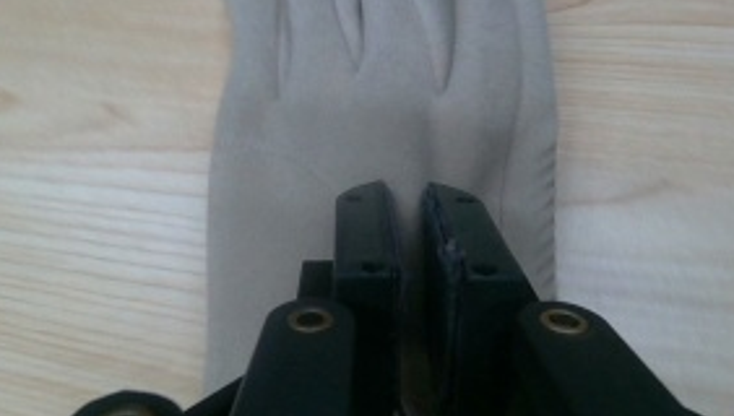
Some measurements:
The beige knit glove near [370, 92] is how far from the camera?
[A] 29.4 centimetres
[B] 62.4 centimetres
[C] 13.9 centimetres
[C] 13.9 centimetres
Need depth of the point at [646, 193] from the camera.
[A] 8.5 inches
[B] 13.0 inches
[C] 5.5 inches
[C] 5.5 inches
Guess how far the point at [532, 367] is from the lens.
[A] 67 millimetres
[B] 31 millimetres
[A] 67 millimetres
